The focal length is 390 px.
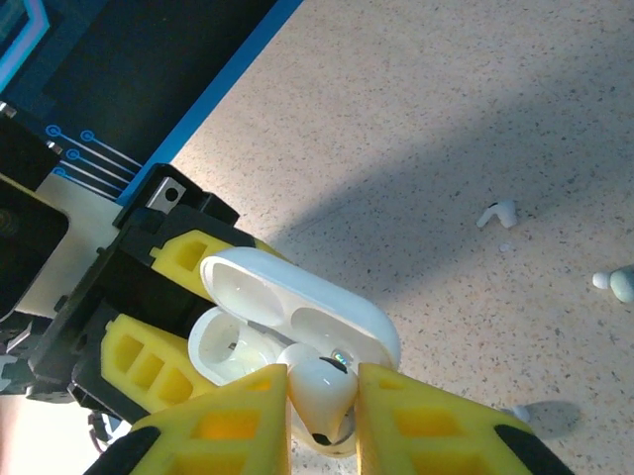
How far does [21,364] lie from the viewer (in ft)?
1.088

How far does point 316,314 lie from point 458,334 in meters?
0.240

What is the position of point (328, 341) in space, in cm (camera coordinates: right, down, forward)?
(0.3, 2.6, 10.0)

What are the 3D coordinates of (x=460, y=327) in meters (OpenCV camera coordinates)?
(0.112, 0.068, 0.305)

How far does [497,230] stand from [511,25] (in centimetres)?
21.4

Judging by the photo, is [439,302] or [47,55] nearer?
[439,302]

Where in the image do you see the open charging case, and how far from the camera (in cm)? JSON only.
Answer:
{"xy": [298, 310], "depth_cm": 9.9}

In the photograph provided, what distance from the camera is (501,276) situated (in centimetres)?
30.2

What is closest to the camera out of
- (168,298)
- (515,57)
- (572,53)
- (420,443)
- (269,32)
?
(420,443)

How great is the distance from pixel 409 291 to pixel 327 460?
0.516ft

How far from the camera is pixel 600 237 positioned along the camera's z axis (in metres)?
0.277

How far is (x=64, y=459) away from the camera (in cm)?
49.3

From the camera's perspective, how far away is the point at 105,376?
0.137m

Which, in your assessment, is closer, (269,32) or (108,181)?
(269,32)

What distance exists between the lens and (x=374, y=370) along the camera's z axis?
8.5cm

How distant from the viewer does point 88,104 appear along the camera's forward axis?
55.7 cm

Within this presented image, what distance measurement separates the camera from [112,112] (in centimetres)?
58.2

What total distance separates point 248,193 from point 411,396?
1.422 feet
